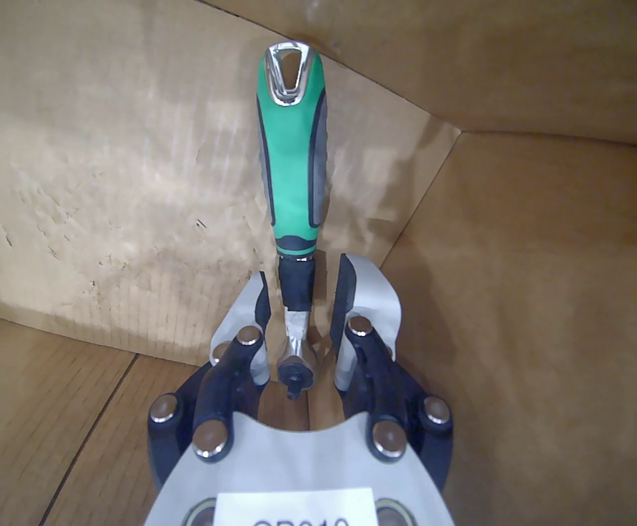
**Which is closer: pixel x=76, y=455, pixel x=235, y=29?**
Pixel x=235, y=29 is closer to the camera.

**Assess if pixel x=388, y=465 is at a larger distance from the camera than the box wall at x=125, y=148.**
no

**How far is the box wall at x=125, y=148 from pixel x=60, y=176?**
My estimate is 1.7 inches.

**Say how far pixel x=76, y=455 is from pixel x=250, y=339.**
About 5.9 inches.

